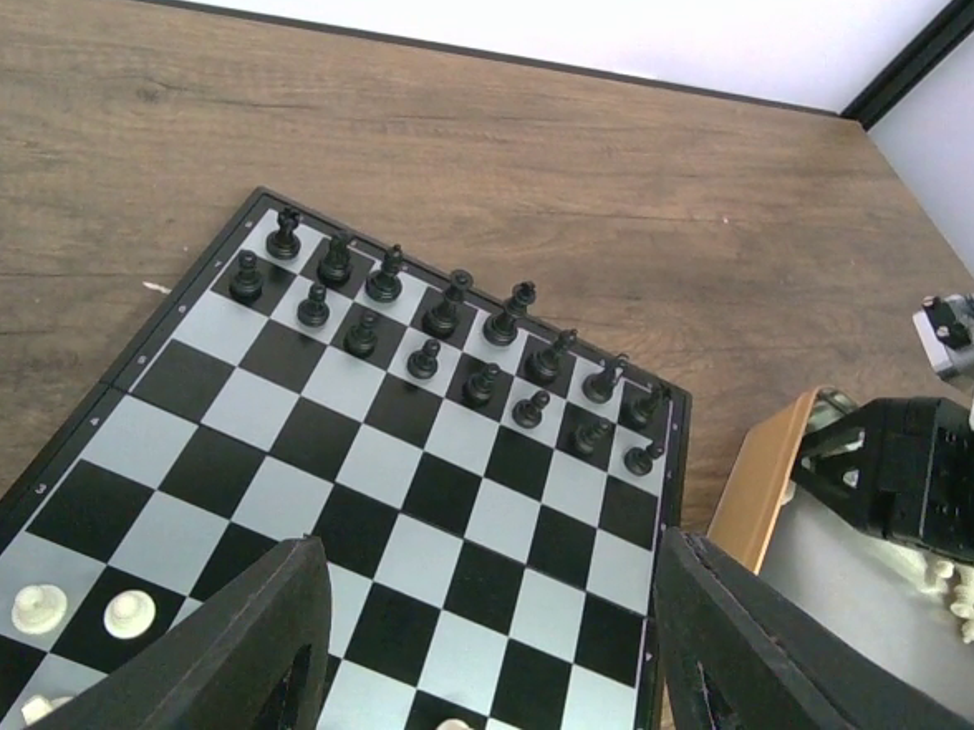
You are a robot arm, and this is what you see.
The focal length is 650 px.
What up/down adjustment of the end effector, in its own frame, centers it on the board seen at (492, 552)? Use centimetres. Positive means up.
-14.0
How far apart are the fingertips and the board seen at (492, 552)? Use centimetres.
20.9
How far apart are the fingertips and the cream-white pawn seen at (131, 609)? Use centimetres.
19.4
